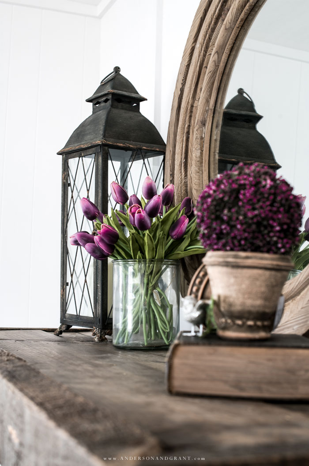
Prompt: Give me the depth of the terracotta pot at (x=246, y=292).
A) 63 centimetres
B) 99 centimetres
Response: B

Prompt: Which one is deeper in the image, the glass jar vase or the metal lantern at (x=92, y=178)?
A) the glass jar vase
B) the metal lantern
Response: B

Prompt: Compute the norm of the vector from the lantern glass panel at (x=73, y=225) to the purple dried flower ball at (x=249, y=212).
A) 102 centimetres
B) 46 centimetres
C) 31 centimetres
D) 69 centimetres
Response: D

Prompt: Could you check which is nearer to the camera, the lantern roof at (x=115, y=120) or the purple dried flower ball?
A) the lantern roof
B) the purple dried flower ball
Response: B

Prompt: Which has more distance from the camera: point (x=241, y=105) or point (x=257, y=228)?
A) point (x=257, y=228)
B) point (x=241, y=105)
Response: B

Prompt: please estimate depth for the lantern glass panel at (x=73, y=225)
A) 79 centimetres
B) 161 centimetres
Response: B

